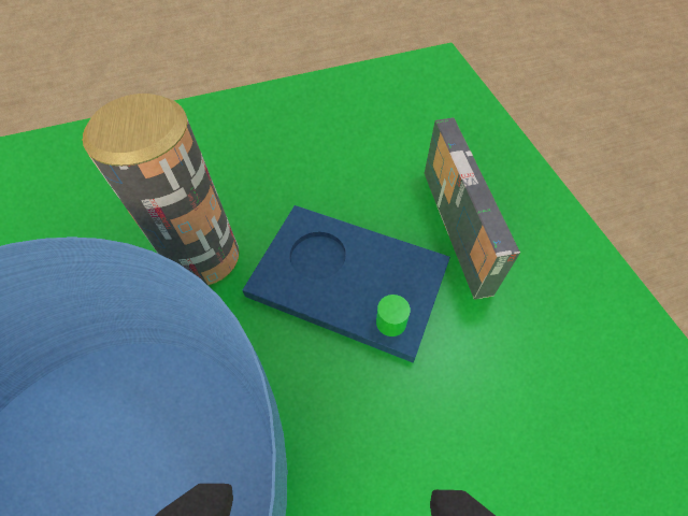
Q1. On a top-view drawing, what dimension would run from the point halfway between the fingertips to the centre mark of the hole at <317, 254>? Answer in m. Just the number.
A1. 0.17

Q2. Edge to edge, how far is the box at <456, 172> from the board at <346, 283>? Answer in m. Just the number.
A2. 0.01

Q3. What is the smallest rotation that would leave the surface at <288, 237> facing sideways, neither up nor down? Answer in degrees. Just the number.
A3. 90

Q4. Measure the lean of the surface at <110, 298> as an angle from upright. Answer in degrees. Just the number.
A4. 8

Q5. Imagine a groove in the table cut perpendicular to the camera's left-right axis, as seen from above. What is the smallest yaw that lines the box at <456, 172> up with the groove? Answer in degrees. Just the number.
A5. 10

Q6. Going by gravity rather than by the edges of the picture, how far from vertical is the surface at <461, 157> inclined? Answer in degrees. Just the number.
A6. 90

